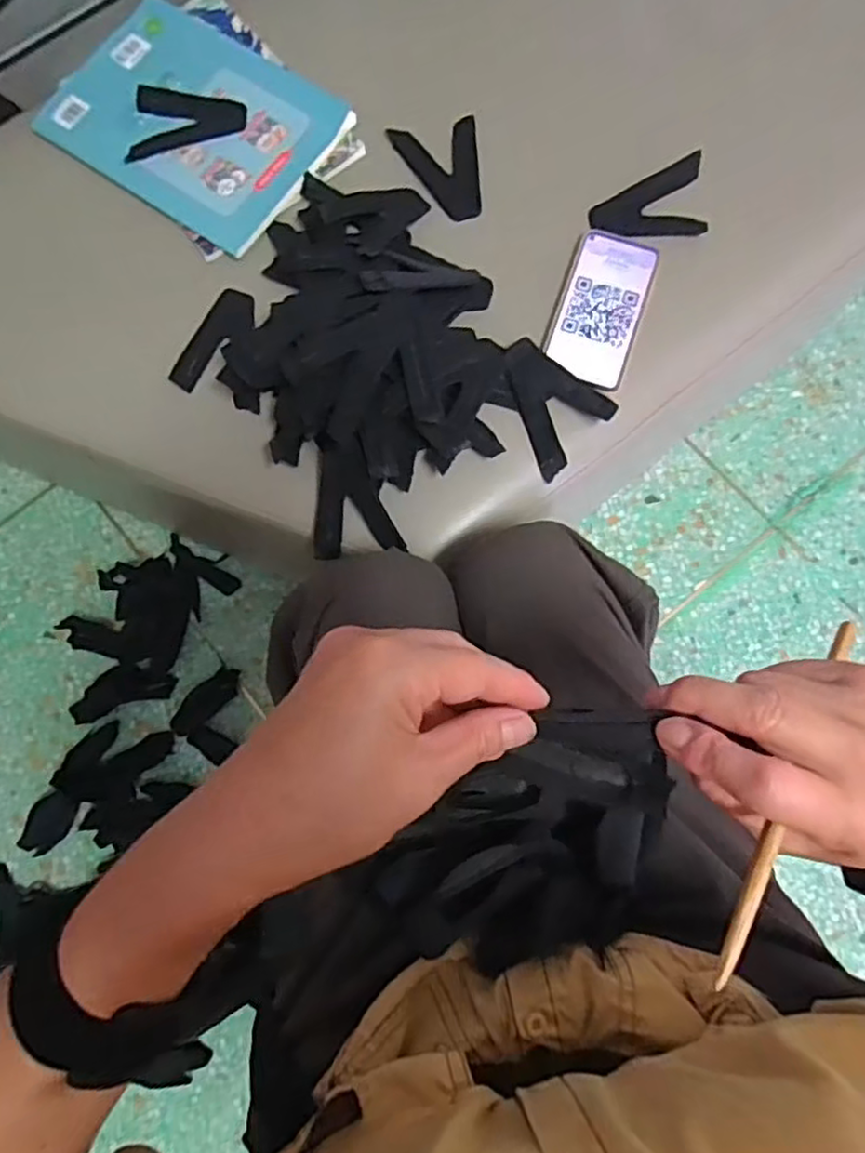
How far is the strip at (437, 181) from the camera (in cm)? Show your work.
Edges: (461, 118), (461, 222)
Actual span across the view ~ 9.8 cm
Span in pixels = 222 - 118 = 104 px
Focal length ~ 680 px
Distance = focal length * actual span / span in pixels = 680 * 9.8 / 104 = 64.1 cm
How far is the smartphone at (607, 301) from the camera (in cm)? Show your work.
Edges: (624, 238), (576, 378)
Actual span across the view ~ 13.2 cm
Span in pixels = sqrt((624 - 576)**2 + (378 - 238)**2) = 148 px
Distance = focal length * actual span / span in pixels = 680 * 13.2 / 148 = 60.6 cm
